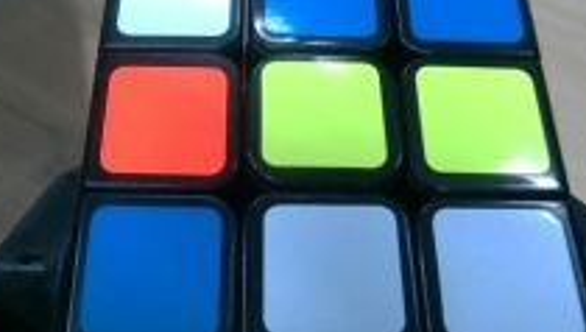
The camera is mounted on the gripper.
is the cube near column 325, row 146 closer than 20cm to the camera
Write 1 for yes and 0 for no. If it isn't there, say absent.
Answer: 1
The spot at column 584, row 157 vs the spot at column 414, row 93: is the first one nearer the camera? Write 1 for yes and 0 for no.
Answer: 0
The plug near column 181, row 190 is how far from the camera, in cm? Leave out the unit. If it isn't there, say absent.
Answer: absent
